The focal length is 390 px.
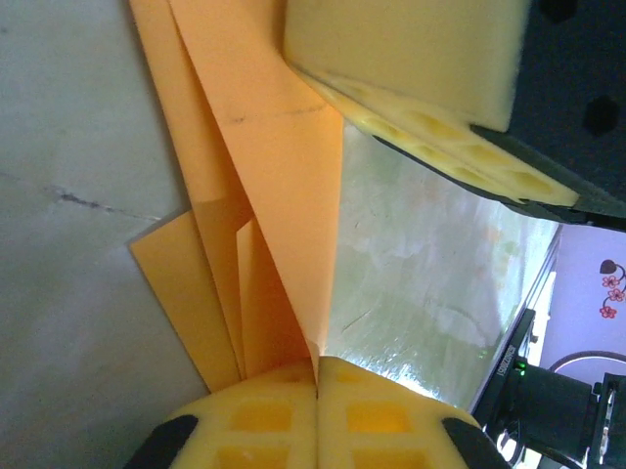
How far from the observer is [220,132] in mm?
64

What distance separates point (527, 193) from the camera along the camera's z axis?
0.264 feet

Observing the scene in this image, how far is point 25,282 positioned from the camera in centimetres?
4.7

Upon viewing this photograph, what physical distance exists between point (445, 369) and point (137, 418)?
0.18 metres

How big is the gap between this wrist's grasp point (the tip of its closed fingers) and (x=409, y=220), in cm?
6.1

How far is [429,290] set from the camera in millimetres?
163

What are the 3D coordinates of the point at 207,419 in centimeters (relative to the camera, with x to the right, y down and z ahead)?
(-1.8, 3.1, 6.3)

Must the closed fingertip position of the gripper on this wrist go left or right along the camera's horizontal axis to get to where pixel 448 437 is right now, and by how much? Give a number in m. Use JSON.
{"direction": "right", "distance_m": 0.020}

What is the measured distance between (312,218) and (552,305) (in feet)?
2.19

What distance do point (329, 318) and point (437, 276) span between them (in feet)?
0.27

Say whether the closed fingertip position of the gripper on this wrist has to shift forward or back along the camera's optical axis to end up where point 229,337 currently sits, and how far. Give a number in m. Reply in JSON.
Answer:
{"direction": "back", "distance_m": 0.020}

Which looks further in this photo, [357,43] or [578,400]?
[578,400]

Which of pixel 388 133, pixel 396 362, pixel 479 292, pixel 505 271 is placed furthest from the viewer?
pixel 505 271

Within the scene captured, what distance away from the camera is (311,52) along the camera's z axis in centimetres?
6.5

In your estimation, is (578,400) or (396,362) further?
(578,400)

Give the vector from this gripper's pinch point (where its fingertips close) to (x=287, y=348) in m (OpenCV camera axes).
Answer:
(-0.007, -0.004, -0.009)

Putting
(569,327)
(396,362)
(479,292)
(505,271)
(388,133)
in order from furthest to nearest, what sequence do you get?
(569,327)
(505,271)
(479,292)
(396,362)
(388,133)

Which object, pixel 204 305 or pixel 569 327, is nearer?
pixel 204 305

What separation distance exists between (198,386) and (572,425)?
0.34m

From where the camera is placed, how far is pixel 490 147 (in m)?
0.06

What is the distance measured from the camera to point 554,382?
0.32 m

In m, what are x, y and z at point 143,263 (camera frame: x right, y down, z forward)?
(-0.026, 0.004, 0.059)

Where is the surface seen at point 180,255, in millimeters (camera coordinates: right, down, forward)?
(-22, 4, 64)

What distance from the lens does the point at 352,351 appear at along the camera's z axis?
11.9 cm

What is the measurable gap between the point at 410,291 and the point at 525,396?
251 mm

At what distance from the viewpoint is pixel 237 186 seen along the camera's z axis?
0.07m

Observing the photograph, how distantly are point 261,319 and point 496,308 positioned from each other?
10.10 inches
